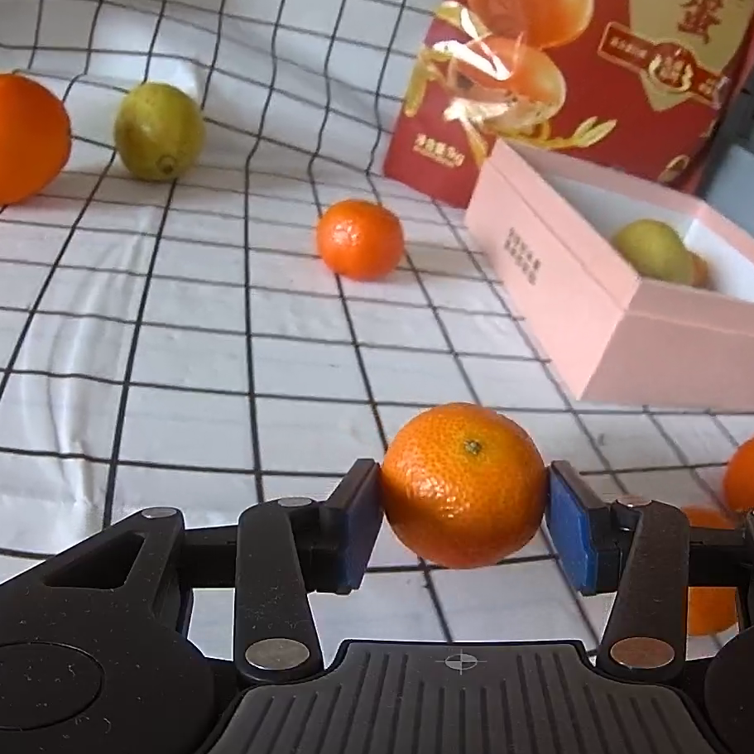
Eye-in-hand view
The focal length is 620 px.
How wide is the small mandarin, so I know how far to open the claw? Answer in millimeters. 46 mm
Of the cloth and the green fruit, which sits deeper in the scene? the green fruit
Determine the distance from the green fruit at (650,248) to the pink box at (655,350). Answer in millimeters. 109 mm
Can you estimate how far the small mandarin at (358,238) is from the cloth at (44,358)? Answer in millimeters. 162 mm
